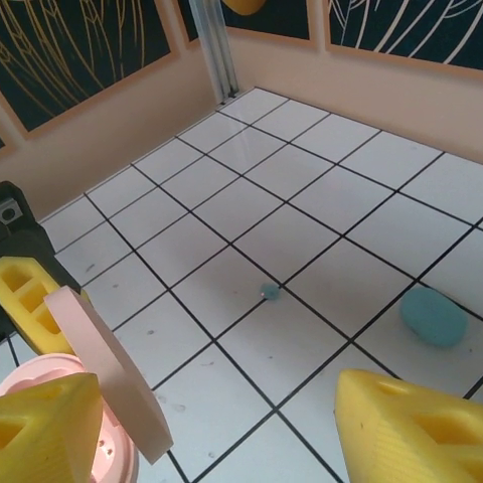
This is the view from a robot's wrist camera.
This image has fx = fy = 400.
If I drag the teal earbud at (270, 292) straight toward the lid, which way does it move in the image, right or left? left
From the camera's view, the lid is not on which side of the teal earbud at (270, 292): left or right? right
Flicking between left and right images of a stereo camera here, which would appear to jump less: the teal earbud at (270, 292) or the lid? the teal earbud
